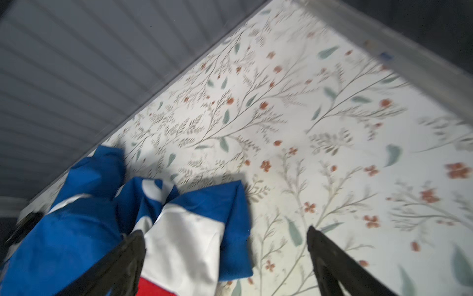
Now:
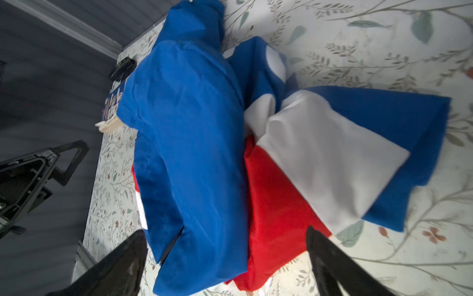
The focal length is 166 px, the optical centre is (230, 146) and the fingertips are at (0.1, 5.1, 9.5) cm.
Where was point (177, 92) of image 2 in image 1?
[59, 251]
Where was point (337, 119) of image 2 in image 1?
[188, 217]
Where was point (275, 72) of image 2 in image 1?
[152, 196]
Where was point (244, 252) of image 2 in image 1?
out of view
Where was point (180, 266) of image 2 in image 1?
out of view
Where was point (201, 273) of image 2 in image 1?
out of view
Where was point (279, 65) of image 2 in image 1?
[155, 190]
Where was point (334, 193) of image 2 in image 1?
[189, 274]
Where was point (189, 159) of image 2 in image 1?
out of view
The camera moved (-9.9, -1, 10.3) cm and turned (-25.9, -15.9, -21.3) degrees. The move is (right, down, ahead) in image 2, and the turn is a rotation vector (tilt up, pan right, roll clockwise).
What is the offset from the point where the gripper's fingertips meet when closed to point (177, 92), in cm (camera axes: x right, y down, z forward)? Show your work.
Match in image 1: (59, 251)
Lens distortion: small
Corrected for the turn = (59, 251) rotated by (25.9, 15.9, 21.3) degrees = (136, 114)
Disparity in x = 136 − 177 = -41 px
Pixels from centre = 136 − 230 = -94 px
Depth = (focal length × move right − pixels from centre × move ahead) ÷ disparity = (166 × (-9.9) − (-94) × 10.3) ÷ (-41) = (-1643.4 − (-968.2)) ÷ (-41) = -675.2 ÷ (-41) = 16.5 cm
Right of the camera ≈ -5.3 cm
Down from the camera ≈ -4.9 cm
Offset = (right, down, depth) − fingertips = (-5.3, -4.9, 16.5) − (0.1, 5.1, 9.5) = (-5.4, -10.0, 7.0) cm
If I closed now, would that point be between the fingertips? no
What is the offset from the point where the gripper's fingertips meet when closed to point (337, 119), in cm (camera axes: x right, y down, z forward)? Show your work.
Match in image 1: (188, 217)
Lens distortion: small
Corrected for the turn = (188, 217) rotated by (25.9, 15.9, 21.3) degrees = (229, 128)
Disparity in x = 229 − 337 = -108 px
Pixels from centre = 229 − 230 = -1 px
Depth = (focal length × move right − pixels from centre × move ahead) ÷ disparity = (166 × (-9.9) − (-1) × 10.3) ÷ (-108) = (-1643.4 − (-10.3)) ÷ (-108) = -1633.1 ÷ (-108) = 15.1 cm
Right of the camera ≈ 9.8 cm
Down from the camera ≈ -2.3 cm
Offset = (right, down, depth) − fingertips = (9.8, -2.3, 15.1) − (0.1, 5.1, 9.5) = (9.7, -7.4, 5.6) cm
If I closed now, would that point be between the fingertips? no
